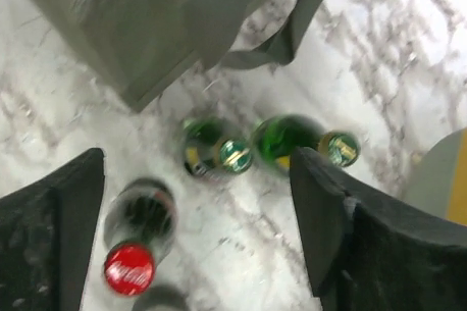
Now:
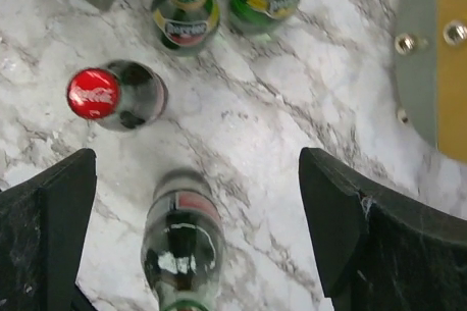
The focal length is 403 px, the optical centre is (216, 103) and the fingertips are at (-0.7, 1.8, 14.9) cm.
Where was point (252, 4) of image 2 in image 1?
[280, 162]
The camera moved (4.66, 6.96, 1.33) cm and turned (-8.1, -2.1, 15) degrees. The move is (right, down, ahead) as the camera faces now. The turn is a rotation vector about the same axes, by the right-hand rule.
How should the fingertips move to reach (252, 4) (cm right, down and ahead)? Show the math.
In image 1: (280, 162)
Lens distortion: small
With the camera's turn undone = (280, 162) rotated by (8.1, 2.1, -15) degrees = (300, 85)
Disparity in y = 85 - 4 = 81 px
Pixels from centre = 85 - 103 = -18 px
Depth = (focal length * move down - pixels from centre * move ahead) / disparity = (403 * 6.96 - (-18) * 1.33) / 81 = (2804.88 - (-23.94)) / 81 = 2828.82 / 81 = 34.9 cm
Right of the camera = (x - centre x) * depth / focal length = (252 - 216) * 34.9 / 403 = 3.1 cm
Down from the camera = (y - centre y) * depth / focal length = (4 - 103) * 34.9 / 403 = -8.6 cm
From the fingertips = (right, down, depth) - fingertips = (3.1, -8.6, 34.9) - (-0.7, 1.8, 14.9) = (3.8, -10.4, 20.0) cm
Between the fingers? no
